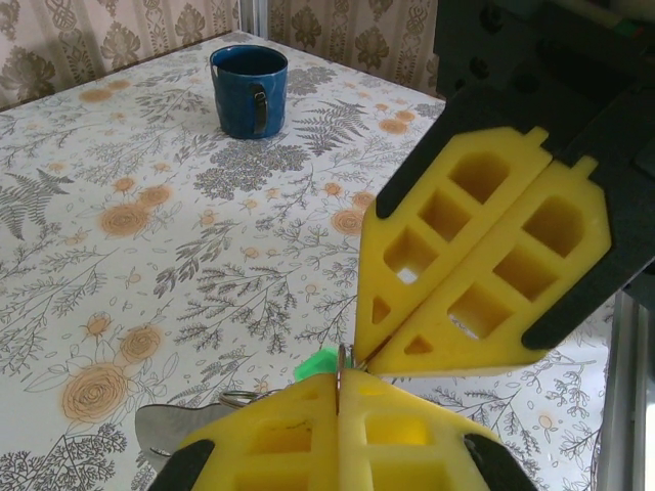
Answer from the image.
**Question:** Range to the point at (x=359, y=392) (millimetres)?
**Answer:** 80

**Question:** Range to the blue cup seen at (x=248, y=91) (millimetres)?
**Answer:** 440

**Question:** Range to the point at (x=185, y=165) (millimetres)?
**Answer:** 451

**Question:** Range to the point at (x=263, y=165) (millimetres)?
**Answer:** 464

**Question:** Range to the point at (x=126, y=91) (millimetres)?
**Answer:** 554

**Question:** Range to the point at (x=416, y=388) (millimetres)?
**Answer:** 291

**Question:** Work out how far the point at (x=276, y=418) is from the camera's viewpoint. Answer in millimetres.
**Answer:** 72

